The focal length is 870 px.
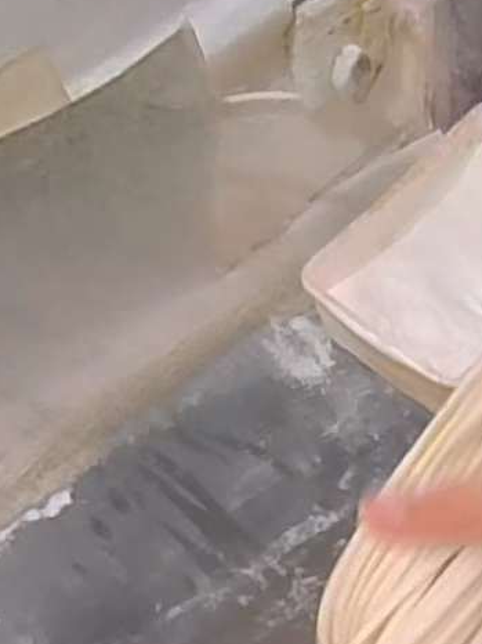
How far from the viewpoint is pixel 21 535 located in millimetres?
761

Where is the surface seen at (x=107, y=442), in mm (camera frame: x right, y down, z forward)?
(-117, 110, 789)

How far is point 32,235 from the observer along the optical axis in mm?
606

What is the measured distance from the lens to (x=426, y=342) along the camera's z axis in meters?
0.79

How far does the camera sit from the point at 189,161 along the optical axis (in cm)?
62.4

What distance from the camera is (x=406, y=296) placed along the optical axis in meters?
0.83

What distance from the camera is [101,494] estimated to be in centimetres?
77.3

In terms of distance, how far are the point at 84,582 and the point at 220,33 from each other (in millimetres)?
439

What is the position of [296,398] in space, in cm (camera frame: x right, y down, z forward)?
(5.1, 7.2, 79.7)

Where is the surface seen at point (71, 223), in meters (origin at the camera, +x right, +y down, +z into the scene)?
(-0.108, -0.061, 0.613)

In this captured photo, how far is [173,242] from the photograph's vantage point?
0.70 metres

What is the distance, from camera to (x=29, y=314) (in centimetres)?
66.9

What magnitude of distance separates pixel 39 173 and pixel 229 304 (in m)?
0.30

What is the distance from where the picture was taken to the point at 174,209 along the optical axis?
2.171ft
